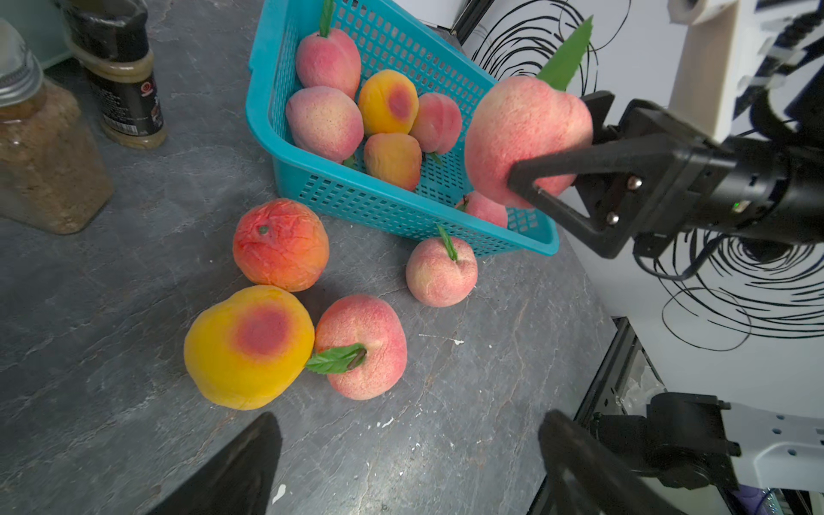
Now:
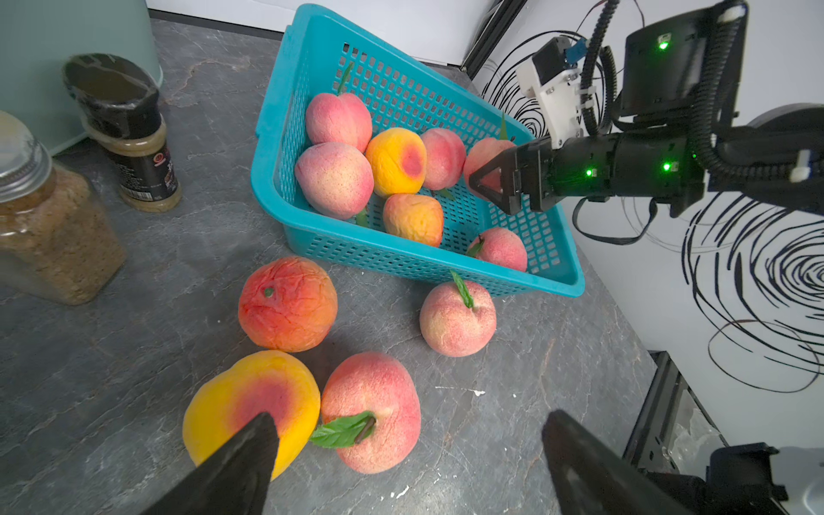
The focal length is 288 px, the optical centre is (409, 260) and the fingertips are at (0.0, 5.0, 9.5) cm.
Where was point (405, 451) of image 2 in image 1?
[393, 379]
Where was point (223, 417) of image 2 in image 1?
[225, 339]
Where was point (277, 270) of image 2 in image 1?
[272, 209]
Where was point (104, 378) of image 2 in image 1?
[99, 307]
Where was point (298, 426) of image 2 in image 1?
[295, 351]
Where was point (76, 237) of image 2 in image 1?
[67, 158]
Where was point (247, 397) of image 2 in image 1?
[247, 321]
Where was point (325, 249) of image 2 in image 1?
[320, 192]
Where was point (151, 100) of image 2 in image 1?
[140, 20]
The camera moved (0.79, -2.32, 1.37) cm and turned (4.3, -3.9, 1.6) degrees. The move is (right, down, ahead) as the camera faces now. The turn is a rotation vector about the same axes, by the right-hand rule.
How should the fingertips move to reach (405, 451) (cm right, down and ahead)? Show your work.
Match in image 1: (393, 379)
Lens distortion: small, but non-square pixels can throw off triangulation
Estimated depth ~ 20.7 cm
Right of the camera ~ -0.2 cm
Down from the camera ~ 12.8 cm
From the fingertips = (right, down, depth) - fingertips = (-0.2, 12.8, 20.7) - (0.0, 5.0, 9.5) = (-0.2, 7.8, 11.2) cm
Between the fingers? no
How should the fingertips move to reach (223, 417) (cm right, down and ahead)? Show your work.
Match in image 1: (225, 339)
Lens distortion: small
Without the rotation = (225, 339) rotated by (-4.3, 3.9, -1.6) degrees = (250, 364)
Shift in y = 364 - 417 = -53 px
Pixels from centre = 364 - 260 = 104 px
Depth = (focal length * move down - pixels from centre * move ahead) / shift = (288 * (-2.32) - 104 * 1.37) / (-53) = (-668.16 - 142.48) / (-53) = -810.64 / (-53) = 15.3 cm
Right of the camera ~ -9.9 cm
Down from the camera ~ 7.8 cm
From the fingertips = (right, down, depth) - fingertips = (-9.9, 7.8, 15.3) - (0.0, 5.0, 9.5) = (-9.9, 2.8, 5.8) cm
Between the fingers? no
